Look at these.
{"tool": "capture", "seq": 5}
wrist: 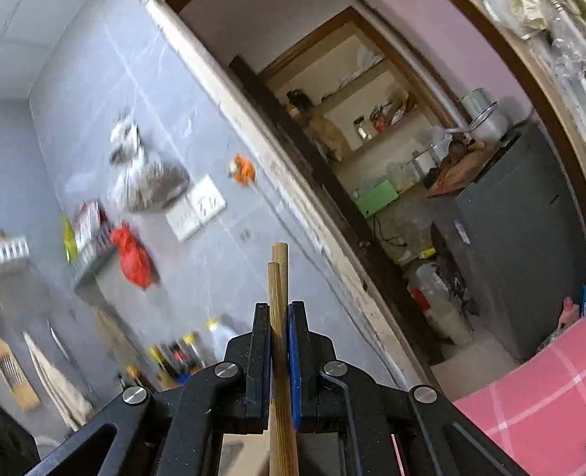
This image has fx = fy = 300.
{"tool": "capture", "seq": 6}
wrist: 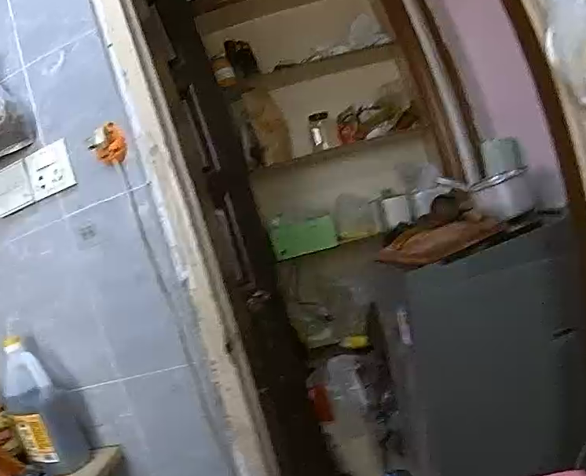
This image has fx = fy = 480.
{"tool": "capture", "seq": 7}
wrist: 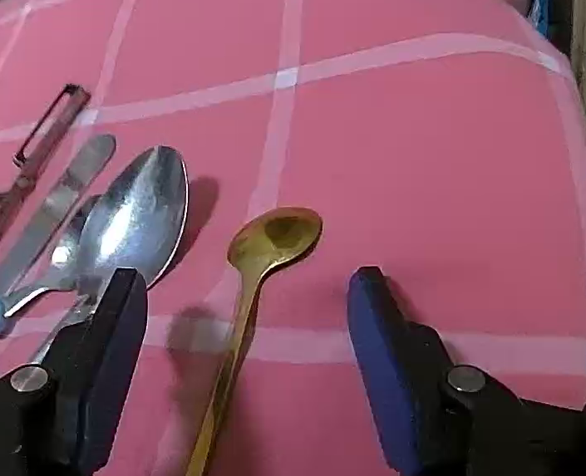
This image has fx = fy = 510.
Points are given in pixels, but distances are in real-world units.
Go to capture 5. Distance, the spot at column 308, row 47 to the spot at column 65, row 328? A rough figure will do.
Looks like 7 feet.
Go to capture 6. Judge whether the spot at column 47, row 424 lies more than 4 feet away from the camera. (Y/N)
N
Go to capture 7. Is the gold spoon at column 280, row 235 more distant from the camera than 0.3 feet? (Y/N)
Y
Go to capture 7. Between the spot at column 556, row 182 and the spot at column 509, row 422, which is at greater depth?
The spot at column 556, row 182.
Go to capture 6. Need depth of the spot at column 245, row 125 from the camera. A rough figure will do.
Looks like 7 feet.
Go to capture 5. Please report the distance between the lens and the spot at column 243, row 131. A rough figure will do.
Its depth is about 2 feet.
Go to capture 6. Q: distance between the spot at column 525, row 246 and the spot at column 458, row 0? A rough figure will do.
I get 3 feet.
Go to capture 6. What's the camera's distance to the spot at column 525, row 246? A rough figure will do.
Depth: 4 feet.
